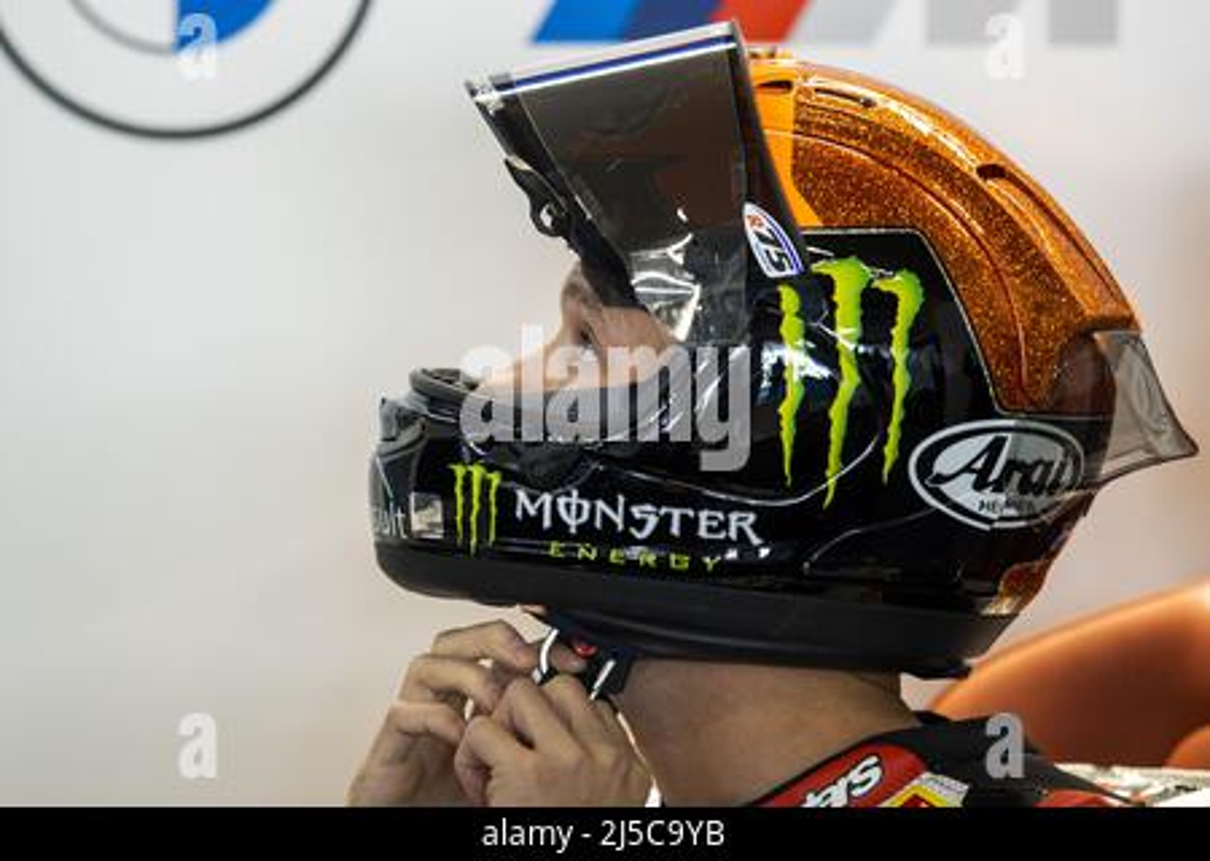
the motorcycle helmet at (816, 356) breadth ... 26 cm
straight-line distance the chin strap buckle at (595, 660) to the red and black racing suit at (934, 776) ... 16 cm
